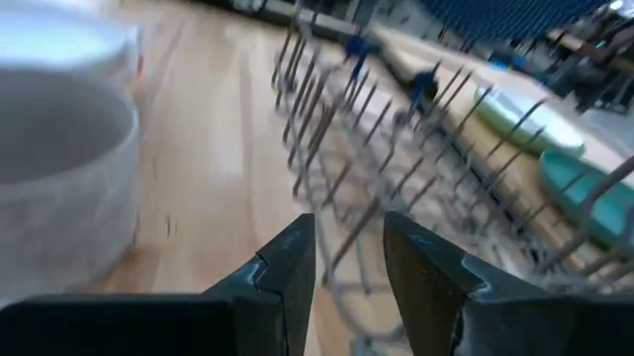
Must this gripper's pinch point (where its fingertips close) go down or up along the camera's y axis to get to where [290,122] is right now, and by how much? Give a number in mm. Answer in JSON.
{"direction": "up", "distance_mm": 86}

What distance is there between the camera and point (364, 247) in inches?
11.37

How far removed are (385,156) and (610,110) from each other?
3.558 metres

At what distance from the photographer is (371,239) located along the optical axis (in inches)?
11.82

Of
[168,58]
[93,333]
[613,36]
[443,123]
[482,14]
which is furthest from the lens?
[613,36]

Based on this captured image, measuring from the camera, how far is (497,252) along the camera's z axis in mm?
341

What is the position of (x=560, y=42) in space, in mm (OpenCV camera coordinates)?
(1856, -1014, 2416)

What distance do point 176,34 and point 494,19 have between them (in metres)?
0.429

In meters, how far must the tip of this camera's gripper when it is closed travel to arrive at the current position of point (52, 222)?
0.137

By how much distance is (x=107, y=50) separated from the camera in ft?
0.885

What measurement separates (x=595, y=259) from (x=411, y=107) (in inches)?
12.54

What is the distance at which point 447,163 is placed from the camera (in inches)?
17.80

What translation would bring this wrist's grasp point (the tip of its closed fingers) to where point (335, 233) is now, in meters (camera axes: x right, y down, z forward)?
(0.007, 0.034, 0.182)

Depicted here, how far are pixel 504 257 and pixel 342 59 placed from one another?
1.576 ft

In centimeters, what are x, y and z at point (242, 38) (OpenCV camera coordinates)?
(-13.0, -24.1, 56.2)

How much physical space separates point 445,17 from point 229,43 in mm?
341

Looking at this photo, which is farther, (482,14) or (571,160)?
(571,160)

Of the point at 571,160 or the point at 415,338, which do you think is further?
the point at 571,160

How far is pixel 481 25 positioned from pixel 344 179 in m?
0.221

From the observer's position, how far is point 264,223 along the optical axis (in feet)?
0.899

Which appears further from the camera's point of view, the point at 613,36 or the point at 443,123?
the point at 613,36

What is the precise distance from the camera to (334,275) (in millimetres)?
255

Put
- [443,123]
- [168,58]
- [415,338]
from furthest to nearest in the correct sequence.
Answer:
1. [443,123]
2. [168,58]
3. [415,338]

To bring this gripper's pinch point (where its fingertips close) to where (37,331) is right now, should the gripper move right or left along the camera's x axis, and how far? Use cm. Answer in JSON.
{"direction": "left", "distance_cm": 4.2}

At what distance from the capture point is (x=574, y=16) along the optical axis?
1.006 feet

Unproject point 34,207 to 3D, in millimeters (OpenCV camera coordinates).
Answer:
(-120, 14, 135)

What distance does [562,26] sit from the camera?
0.315 m
